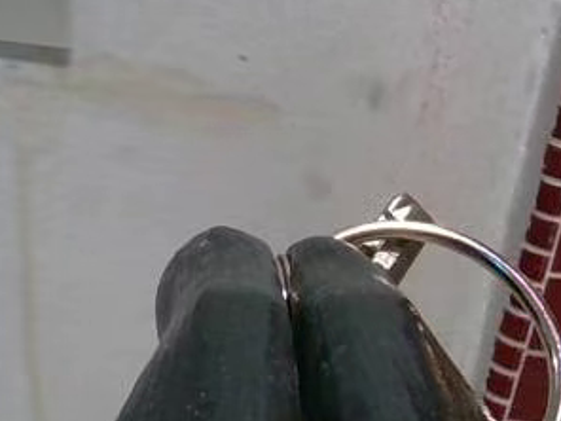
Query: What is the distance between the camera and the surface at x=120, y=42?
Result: The surface at x=120, y=42 sits about 442 millimeters away.
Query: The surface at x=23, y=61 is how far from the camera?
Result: Maybe 449 millimeters.
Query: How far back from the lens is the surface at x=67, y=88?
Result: Maybe 455 millimeters.
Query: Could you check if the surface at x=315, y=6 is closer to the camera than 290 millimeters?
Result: no
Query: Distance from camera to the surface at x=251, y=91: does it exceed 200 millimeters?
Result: yes
